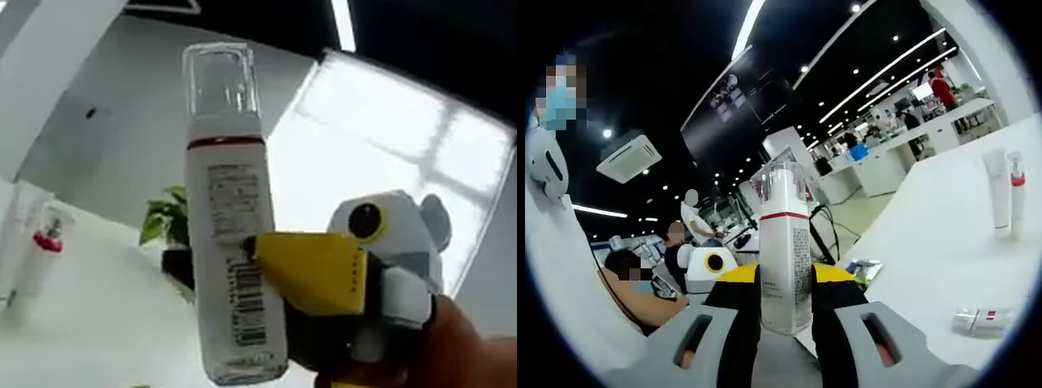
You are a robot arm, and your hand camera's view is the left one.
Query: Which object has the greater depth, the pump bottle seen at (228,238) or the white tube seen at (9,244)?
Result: The white tube is the farther one.
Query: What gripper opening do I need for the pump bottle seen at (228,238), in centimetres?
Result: 2.7 cm wide.
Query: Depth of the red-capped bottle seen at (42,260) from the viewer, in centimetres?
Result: The red-capped bottle seen at (42,260) sits about 43.8 cm away.
